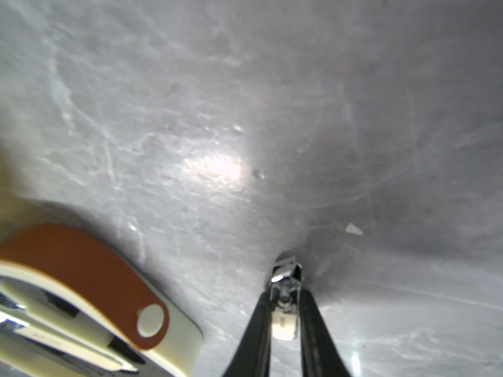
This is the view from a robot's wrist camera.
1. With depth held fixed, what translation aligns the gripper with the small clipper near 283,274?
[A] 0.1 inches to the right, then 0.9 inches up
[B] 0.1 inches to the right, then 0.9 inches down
[A] 0.1 inches to the right, then 0.9 inches up
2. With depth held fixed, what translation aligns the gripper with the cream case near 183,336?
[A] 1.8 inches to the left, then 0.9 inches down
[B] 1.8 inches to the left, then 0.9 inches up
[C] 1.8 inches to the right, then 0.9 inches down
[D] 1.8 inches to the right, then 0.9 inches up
[A] 1.8 inches to the left, then 0.9 inches down
